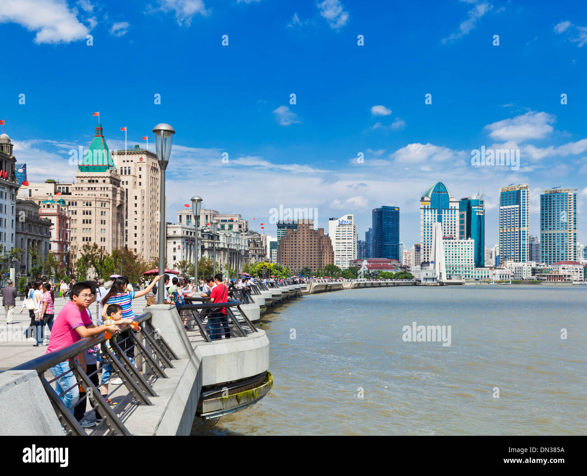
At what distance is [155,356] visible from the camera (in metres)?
10.1

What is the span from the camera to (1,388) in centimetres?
375

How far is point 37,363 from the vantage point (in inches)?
177

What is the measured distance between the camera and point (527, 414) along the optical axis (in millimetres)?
15195

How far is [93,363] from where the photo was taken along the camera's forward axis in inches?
281

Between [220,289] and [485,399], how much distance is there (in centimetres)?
938

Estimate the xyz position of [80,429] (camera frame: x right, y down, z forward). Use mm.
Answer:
(-1997, 1790, 4859)

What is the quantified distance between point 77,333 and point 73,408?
121 centimetres

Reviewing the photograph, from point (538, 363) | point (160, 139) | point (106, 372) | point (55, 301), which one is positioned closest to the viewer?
point (106, 372)

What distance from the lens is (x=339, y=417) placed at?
575 inches

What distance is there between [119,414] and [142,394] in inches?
15.7

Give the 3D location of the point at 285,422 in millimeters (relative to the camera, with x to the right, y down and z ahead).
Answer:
(-224, 4944, 13914)

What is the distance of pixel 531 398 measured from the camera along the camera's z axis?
56.1 ft

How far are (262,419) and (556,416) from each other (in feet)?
27.9

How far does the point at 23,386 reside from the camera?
4.04m

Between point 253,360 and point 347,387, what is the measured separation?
6805 millimetres

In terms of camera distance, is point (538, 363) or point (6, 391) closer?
point (6, 391)

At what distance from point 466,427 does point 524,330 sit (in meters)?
29.5

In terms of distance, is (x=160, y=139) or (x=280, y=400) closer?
(x=160, y=139)

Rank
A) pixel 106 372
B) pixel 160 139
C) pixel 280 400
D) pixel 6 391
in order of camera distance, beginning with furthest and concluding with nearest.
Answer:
pixel 280 400, pixel 160 139, pixel 106 372, pixel 6 391

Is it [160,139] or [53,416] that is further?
[160,139]

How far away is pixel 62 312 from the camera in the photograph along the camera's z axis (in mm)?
6875

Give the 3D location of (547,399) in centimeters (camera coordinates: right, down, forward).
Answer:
(833, 530, 1703)
